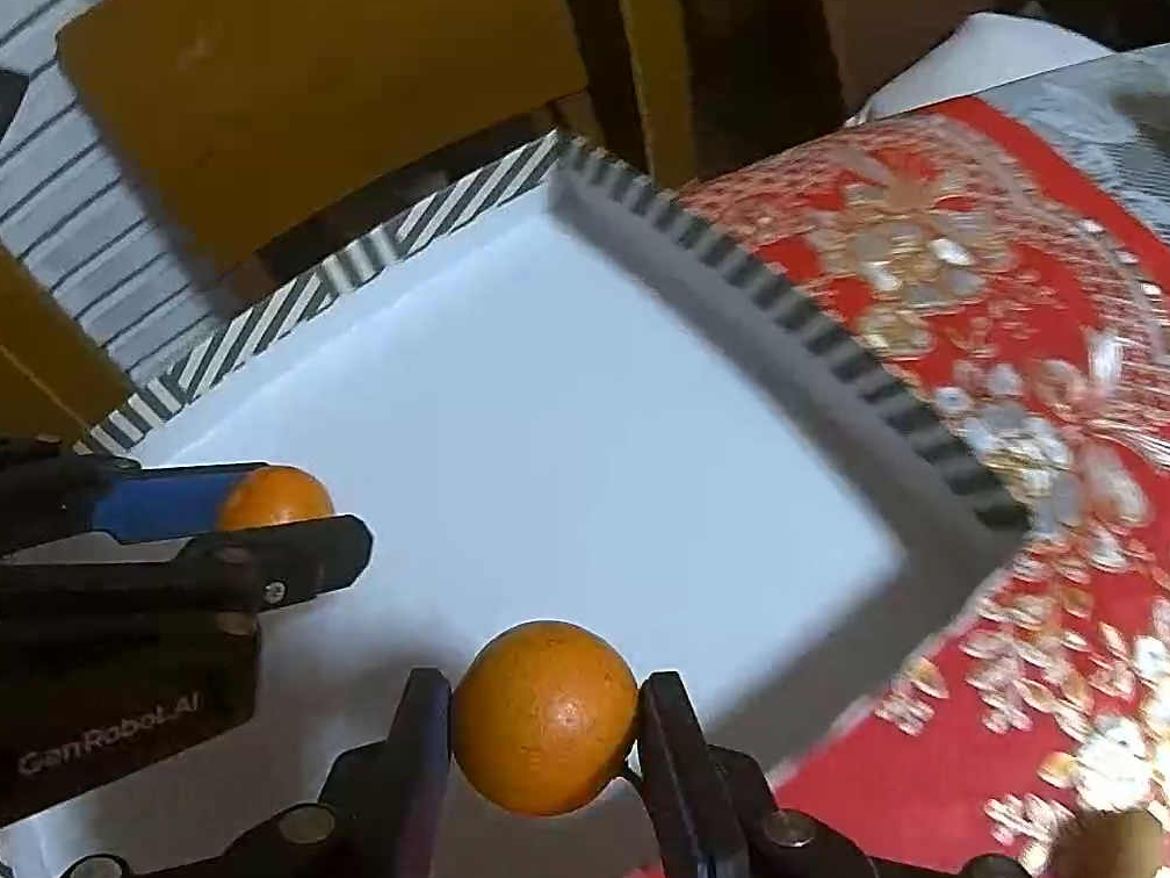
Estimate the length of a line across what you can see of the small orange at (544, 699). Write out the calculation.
Real size ≈ 3.2 cm
Edge pixels: (544, 621), (544, 814)
Size in the image = 814 - 621 = 193 px
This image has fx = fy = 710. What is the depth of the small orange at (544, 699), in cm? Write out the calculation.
Depth = focal length × real size / size in the image = 710 × 3.2 / 193 = 11.8 cm
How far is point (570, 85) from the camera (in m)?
0.56
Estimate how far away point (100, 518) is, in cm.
15.5
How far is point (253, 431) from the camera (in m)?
0.26
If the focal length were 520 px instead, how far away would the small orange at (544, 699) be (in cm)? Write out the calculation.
Depth = focal length × real size / size in the image = 520 × 3.2 / 193 = 8.6 cm
